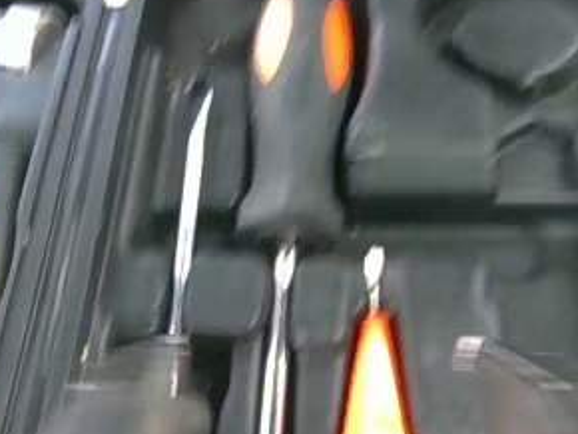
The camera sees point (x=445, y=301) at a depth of 0.169 m.
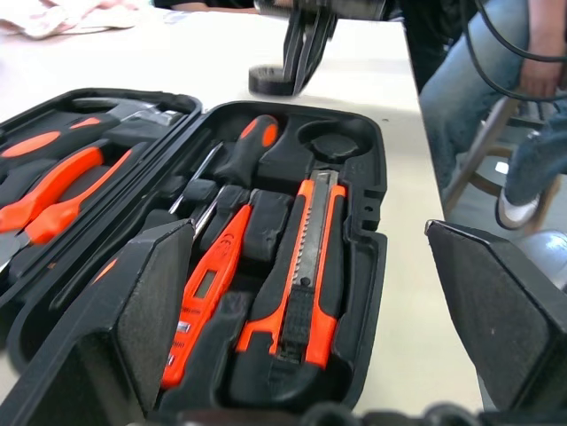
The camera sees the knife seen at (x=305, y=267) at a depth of 0.173 m.
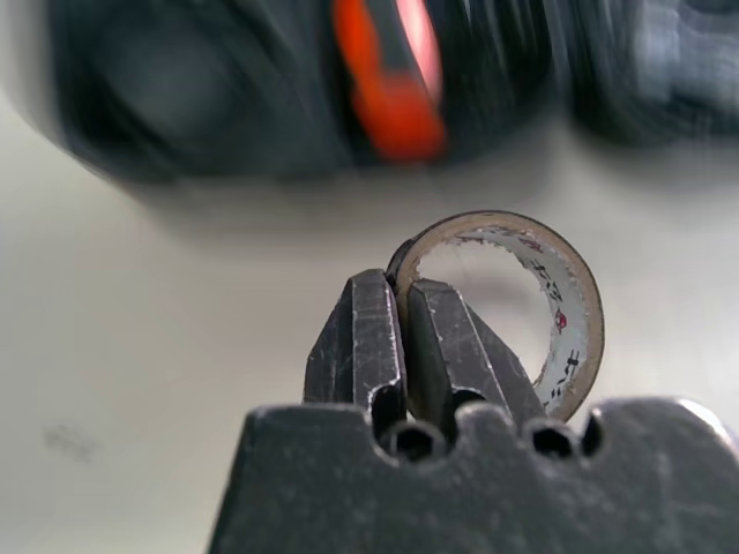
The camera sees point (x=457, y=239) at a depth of 0.108 m.
